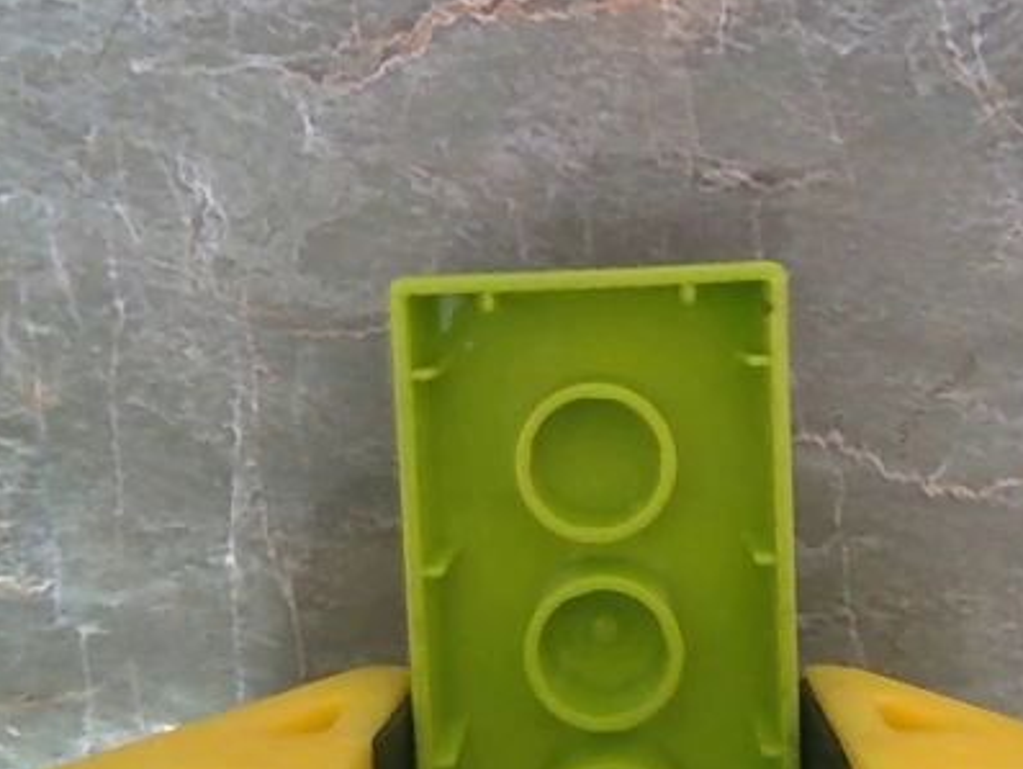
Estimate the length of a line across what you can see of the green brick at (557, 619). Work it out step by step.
Real size ≈ 3.1 cm
Edges: (412, 625), (792, 610)
Size in pixels = √((792 - 412)² + (625 - 610)²) = 380 px
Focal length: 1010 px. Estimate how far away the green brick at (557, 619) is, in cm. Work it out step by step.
Depth = focal length × real size / size in pixels = 1010 × 3.1 / 380 = 8.2 cm
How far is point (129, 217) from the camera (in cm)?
9.4
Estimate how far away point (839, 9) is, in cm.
9.2
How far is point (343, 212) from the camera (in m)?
0.09
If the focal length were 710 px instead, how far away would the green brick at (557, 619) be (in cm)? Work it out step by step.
Depth = focal length × real size / size in pixels = 710 × 3.1 / 380 = 5.8 cm
